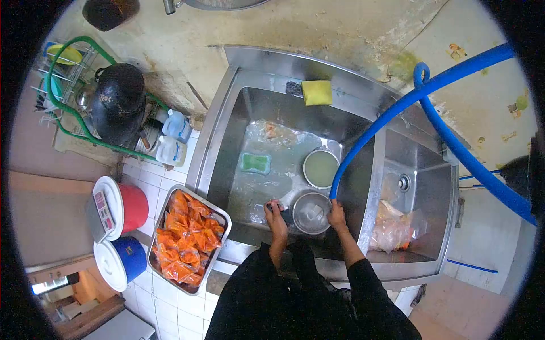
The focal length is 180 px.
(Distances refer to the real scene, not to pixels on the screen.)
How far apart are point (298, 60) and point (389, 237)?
90.4cm

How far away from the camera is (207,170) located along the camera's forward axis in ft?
1.658

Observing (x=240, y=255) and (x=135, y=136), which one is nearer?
(x=240, y=255)

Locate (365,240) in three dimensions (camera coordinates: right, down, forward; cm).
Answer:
(30.3, 21.6, 50.3)

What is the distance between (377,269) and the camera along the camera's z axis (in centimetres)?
49.3

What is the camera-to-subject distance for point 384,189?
0.832 meters

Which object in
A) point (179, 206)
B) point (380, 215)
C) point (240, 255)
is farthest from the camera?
point (380, 215)

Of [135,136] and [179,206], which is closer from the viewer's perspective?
[179,206]

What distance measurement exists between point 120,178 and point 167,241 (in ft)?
5.177

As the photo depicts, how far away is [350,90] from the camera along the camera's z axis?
0.554 metres

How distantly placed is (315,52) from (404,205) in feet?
3.111

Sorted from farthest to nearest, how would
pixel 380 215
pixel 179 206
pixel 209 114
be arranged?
1. pixel 380 215
2. pixel 209 114
3. pixel 179 206

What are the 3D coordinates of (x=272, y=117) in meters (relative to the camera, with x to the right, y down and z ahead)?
(-0.013, -0.271, 0.781)

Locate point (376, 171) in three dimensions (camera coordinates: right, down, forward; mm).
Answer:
(345, -16, 529)

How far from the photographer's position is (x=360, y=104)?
562mm

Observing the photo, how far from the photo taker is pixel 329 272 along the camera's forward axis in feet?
1.600

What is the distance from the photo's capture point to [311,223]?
0.763 m

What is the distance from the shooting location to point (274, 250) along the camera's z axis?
1.423 feet

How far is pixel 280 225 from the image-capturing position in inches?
19.07

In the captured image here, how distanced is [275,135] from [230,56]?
16.56 inches

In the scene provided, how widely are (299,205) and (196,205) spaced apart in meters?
0.501

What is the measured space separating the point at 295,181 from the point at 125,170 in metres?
1.707
